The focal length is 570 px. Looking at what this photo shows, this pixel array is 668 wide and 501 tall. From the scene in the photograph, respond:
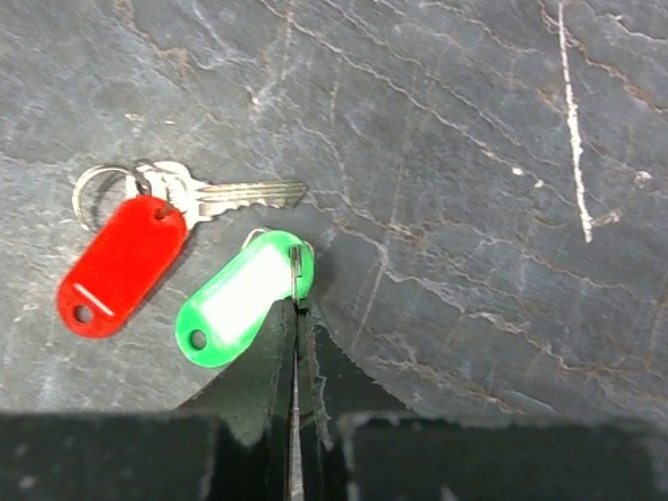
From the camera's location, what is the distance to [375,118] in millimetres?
165

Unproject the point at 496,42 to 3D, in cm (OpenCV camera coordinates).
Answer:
(4.6, -6.0, 16.4)

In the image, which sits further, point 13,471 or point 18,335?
point 18,335

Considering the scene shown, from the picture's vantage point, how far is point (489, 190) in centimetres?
16.4

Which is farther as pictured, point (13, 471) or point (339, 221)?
point (339, 221)

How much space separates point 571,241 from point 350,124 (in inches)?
2.80

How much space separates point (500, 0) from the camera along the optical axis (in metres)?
0.164

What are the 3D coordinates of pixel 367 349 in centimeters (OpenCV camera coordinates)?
(1.0, 2.9, 16.5)

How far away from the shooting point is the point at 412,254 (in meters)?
0.165

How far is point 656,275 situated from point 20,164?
0.190m

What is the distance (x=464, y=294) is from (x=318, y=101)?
70 mm

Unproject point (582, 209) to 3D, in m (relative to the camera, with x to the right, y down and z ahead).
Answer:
(0.070, -0.012, 0.163)

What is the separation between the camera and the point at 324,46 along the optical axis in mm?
165

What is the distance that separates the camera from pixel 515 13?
0.537ft

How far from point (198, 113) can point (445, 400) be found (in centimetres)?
11.1

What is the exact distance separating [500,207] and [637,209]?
0.038m

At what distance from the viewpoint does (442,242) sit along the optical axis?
0.164 meters

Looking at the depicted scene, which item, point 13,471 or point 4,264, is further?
point 4,264

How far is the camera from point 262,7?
0.543 ft

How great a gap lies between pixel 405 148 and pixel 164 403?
0.104m

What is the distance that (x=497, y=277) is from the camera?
0.164 meters
